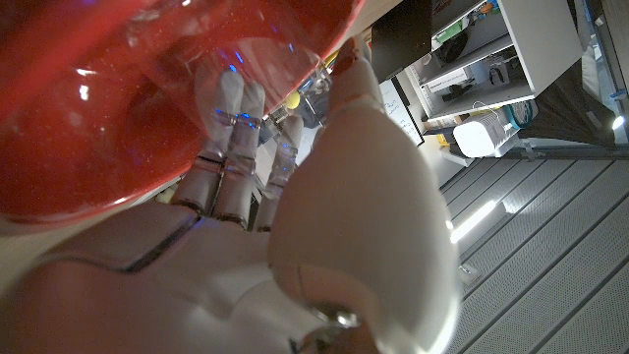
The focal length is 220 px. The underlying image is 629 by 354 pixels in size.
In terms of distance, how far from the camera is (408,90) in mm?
2188

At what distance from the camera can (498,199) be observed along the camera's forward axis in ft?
6.422

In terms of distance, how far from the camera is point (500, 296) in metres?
1.357

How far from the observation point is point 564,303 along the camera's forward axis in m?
1.161

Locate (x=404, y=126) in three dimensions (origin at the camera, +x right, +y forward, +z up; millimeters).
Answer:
(899, 2076, 492)

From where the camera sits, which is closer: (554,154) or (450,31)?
(450,31)

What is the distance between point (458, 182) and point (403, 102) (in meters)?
1.109

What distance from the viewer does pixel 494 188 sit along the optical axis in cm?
207.3

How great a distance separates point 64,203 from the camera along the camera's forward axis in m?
0.091

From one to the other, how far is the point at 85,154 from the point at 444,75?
2.382 meters

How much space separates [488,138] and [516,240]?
0.724 metres

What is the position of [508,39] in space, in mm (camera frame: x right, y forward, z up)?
(1338, 1469, 887)

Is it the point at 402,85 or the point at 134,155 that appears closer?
the point at 134,155

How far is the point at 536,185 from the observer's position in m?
1.835

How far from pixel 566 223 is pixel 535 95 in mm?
823

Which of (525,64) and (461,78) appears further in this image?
(461,78)

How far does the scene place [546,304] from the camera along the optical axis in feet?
3.934
